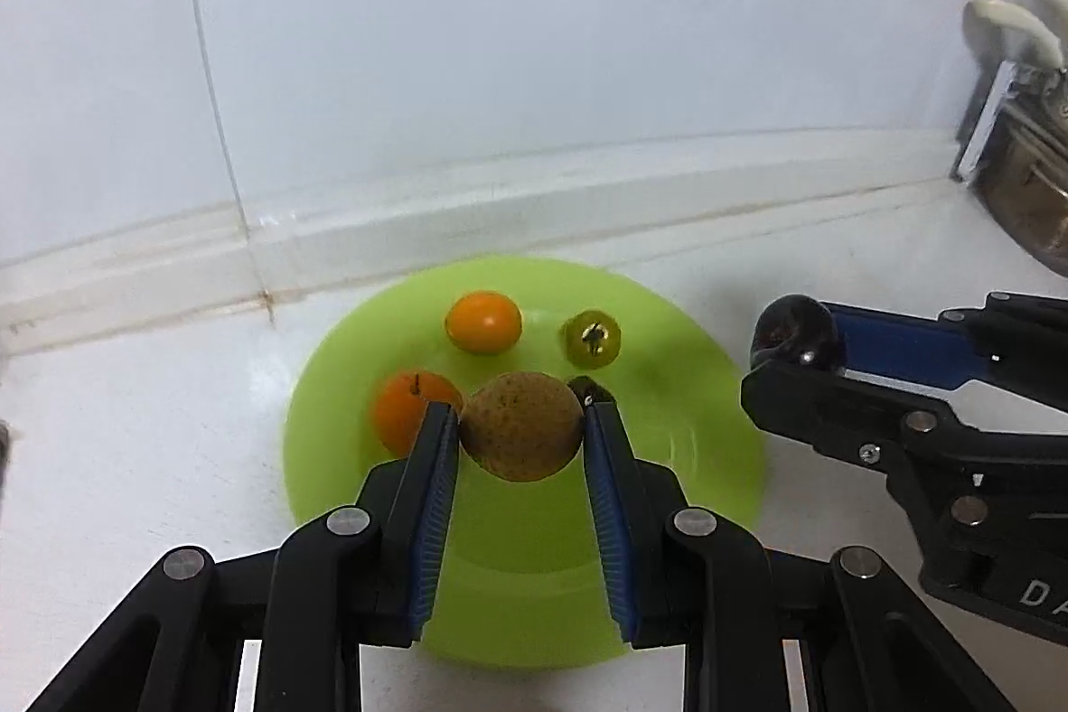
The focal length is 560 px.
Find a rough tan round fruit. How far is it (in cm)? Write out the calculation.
Location: (524, 420)
Opposite edges: (520, 372), (520, 481)
Apparent span = 481 − 372 = 109 px
True span ≈ 2.4 cm
Distance = focal length × true span / apparent span = 560 × 2.4 / 109 = 12.3 cm
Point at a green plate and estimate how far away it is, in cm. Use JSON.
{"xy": [519, 595], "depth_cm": 18.8}
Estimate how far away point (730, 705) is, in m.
0.04
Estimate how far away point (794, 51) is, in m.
0.34
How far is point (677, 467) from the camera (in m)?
0.24
